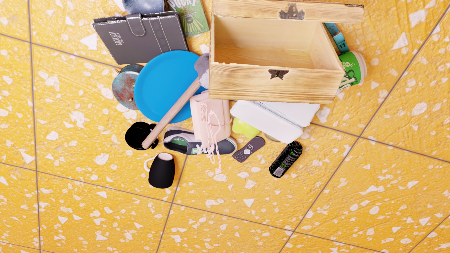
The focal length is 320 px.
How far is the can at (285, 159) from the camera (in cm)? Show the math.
Edges: (299, 142), (272, 175)
True size across the view ≈ 13.8 cm
Size in pixels = sqrt((299 - 272)^2 + (175 - 142)^2) = 43 px
Distance from the camera = focal length * true size / size in pixels = 320 * 13.8 / 43 = 102.7 cm
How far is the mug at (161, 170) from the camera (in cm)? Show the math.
Edges: (160, 152), (160, 188)
True size across the view ≈ 12.0 cm
Size in pixels = 188 - 152 = 36 px
Distance from the camera = focal length * true size / size in pixels = 320 * 12.0 / 36 = 106.7 cm
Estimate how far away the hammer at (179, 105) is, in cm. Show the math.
Edges: (208, 53), (145, 149)
True size across the view ≈ 31.2 cm
Size in pixels = sqrt((208 - 145)^2 + (149 - 53)^2) = 115 px
Distance from the camera = focal length * true size / size in pixels = 320 * 31.2 / 115 = 86.8 cm
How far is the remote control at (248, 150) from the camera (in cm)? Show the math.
Edges: (235, 159), (263, 138)
True size across the view ≈ 11.4 cm
Size in pixels = sqrt((263 - 235)^2 + (159 - 138)^2) = 35 px
Distance from the camera = focal length * true size / size in pixels = 320 * 11.4 / 35 = 104.2 cm
